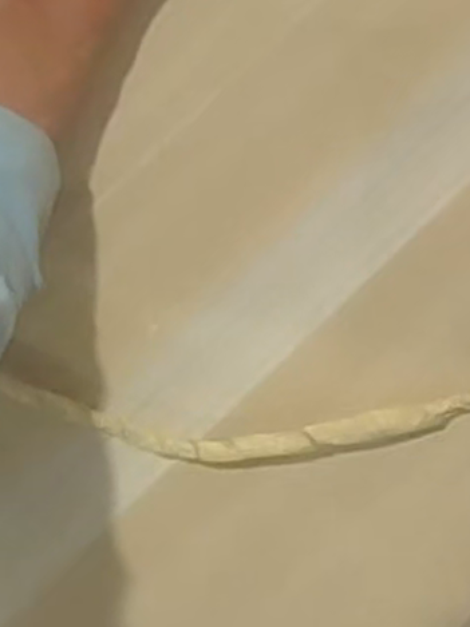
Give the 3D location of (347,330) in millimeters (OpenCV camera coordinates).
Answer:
(45, 6, 383)

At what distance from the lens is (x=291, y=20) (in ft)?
1.181

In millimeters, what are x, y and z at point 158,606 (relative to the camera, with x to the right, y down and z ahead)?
(-31, 116, 396)

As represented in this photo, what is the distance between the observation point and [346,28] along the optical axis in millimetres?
362

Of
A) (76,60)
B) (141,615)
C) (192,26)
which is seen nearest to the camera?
(76,60)

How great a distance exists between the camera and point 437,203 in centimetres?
37.6

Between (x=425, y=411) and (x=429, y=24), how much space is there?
15.5cm

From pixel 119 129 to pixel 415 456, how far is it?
7.07 inches

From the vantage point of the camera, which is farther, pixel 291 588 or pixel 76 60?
pixel 291 588

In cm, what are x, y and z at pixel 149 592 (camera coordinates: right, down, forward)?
(-3.4, 11.1, 39.5)

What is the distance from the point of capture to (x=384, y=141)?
0.372 m

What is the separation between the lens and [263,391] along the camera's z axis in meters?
0.383

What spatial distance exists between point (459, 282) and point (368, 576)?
126mm

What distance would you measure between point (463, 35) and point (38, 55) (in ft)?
0.561

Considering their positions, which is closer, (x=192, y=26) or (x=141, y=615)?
(x=192, y=26)

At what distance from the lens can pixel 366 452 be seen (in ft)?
1.291

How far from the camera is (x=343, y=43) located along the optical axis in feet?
1.192

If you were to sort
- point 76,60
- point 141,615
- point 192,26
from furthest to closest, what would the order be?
point 141,615, point 192,26, point 76,60

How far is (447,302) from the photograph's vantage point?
38.4 centimetres

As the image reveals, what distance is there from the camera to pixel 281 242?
1.238ft

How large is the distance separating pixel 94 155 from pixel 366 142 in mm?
109
